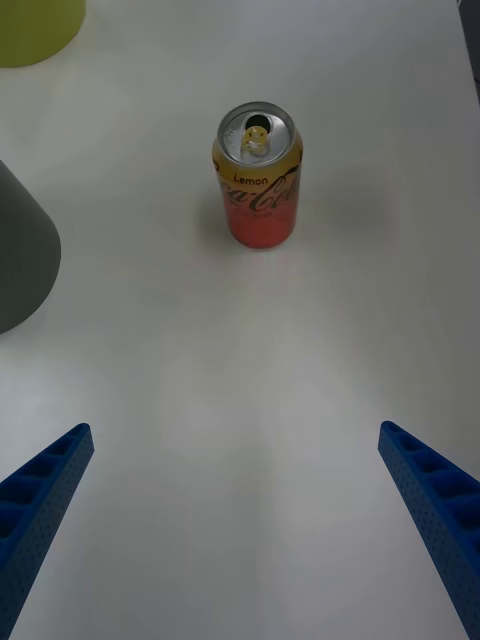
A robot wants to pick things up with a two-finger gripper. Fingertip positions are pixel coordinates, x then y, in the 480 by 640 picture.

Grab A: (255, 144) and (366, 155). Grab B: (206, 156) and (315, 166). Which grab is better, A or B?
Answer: B

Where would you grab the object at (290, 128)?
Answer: [[201, 173], [315, 159]]

